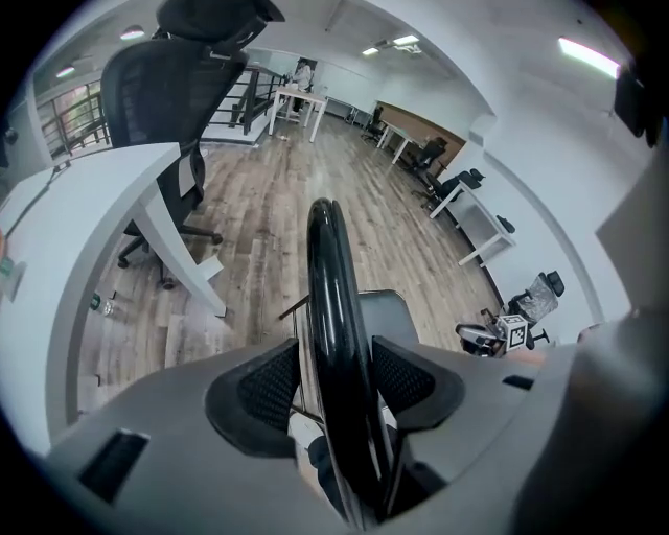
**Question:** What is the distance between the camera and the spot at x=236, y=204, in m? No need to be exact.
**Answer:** 1.07 m

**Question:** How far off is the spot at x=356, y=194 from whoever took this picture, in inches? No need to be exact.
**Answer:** 70 in

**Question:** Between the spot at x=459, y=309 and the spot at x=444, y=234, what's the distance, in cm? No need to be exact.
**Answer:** 131 cm

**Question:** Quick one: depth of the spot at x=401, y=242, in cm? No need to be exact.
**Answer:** 157 cm

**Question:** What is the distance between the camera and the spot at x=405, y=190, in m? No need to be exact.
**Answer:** 2.49 m

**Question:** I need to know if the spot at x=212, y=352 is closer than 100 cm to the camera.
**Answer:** yes

